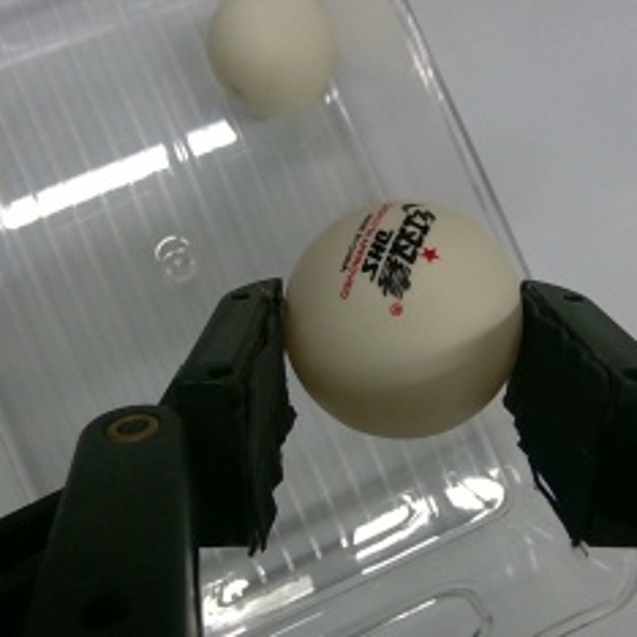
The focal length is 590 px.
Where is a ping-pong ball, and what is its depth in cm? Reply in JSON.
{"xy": [404, 300], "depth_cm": 9.0}
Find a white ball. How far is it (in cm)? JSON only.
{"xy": [270, 47], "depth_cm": 16.7}
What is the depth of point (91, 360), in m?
0.199
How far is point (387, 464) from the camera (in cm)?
20.7
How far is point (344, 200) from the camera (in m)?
0.208
